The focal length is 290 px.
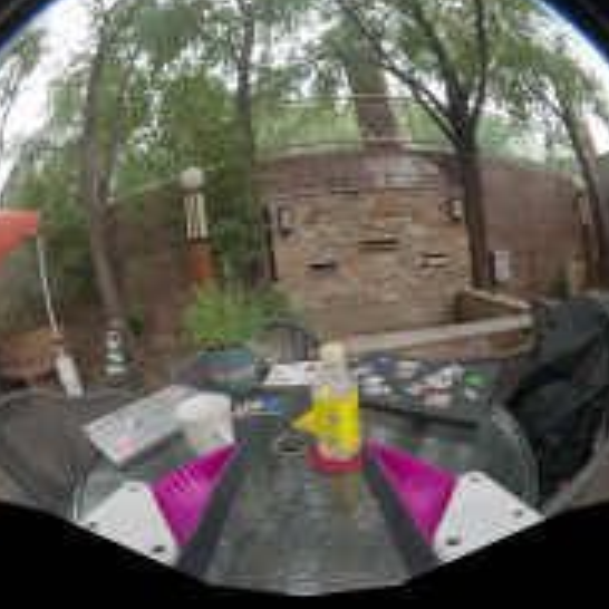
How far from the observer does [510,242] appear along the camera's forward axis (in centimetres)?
332.2

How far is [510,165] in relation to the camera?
3.15 m

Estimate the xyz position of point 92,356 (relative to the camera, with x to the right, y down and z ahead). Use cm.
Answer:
(-270.2, 59.0, 293.7)

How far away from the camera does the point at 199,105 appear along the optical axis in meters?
2.53

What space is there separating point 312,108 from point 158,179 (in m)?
2.11

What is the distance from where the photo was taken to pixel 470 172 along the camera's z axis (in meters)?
3.17

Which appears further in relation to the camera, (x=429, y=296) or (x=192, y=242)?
(x=429, y=296)

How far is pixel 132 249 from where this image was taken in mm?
2812

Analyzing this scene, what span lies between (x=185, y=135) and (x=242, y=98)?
84.2 centimetres

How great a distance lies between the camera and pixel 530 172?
313.8 cm

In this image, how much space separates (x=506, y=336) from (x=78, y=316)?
4.68m

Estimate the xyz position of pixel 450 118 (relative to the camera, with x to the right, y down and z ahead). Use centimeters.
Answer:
(196.1, -260.5, 299.5)

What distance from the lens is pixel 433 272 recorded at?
356.2 cm

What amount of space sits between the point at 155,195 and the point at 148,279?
92.7cm

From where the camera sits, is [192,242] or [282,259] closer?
[192,242]

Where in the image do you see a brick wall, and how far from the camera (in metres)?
(366, 242), 3.527 metres

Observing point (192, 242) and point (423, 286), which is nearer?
point (192, 242)

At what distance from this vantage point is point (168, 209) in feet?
9.05

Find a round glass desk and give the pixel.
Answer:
(282, 533)
